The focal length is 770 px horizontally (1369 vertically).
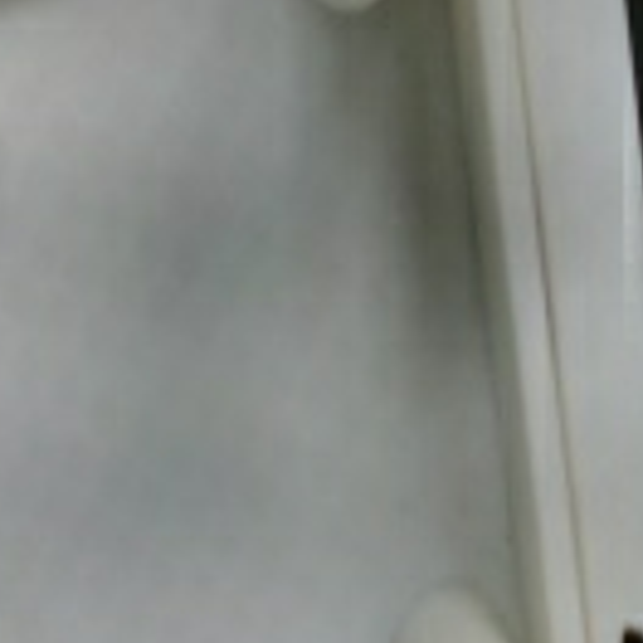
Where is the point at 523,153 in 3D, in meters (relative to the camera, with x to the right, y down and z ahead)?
(0.040, -0.019, 0.159)

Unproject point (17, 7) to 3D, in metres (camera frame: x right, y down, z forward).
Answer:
(-0.072, -0.042, 0.175)

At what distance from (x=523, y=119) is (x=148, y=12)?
0.084 m

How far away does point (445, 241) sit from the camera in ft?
0.606

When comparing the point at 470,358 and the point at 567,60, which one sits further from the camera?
the point at 470,358

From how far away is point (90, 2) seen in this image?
17.6 centimetres

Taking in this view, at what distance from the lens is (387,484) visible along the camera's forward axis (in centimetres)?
18.9

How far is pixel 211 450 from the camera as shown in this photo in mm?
186

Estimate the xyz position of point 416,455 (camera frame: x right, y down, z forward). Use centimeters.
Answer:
(2.3, 1.8, 18.8)

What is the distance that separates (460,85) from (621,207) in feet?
0.122

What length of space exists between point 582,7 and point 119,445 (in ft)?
0.380

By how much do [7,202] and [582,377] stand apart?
0.429 ft

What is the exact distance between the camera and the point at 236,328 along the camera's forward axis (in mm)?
184

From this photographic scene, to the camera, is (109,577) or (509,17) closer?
(509,17)

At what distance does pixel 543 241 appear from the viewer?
0.529 feet

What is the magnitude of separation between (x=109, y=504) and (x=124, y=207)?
0.136 feet

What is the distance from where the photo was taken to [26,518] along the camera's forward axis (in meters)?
0.184

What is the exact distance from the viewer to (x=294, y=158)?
7.14 inches

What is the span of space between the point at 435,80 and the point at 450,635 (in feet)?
0.234

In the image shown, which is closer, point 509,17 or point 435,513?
point 509,17

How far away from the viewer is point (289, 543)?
0.189m
